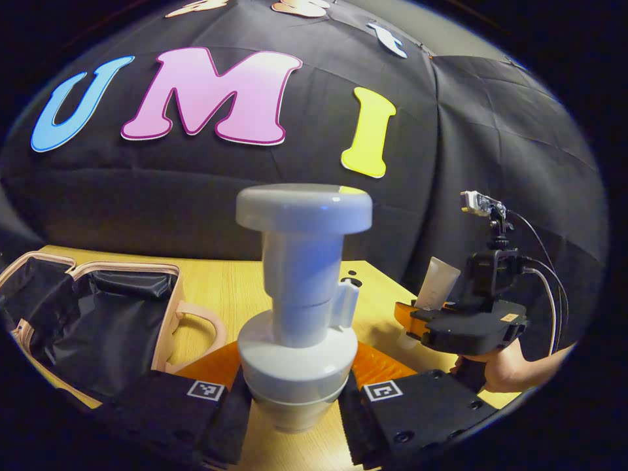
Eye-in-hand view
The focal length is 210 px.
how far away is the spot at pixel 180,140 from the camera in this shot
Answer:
It's about 32.6 cm away.
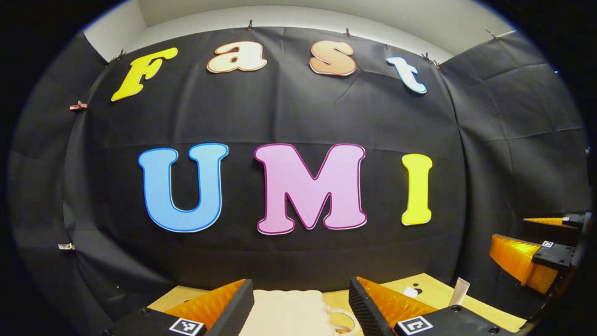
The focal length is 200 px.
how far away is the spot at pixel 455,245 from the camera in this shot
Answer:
It's about 66.3 cm away.
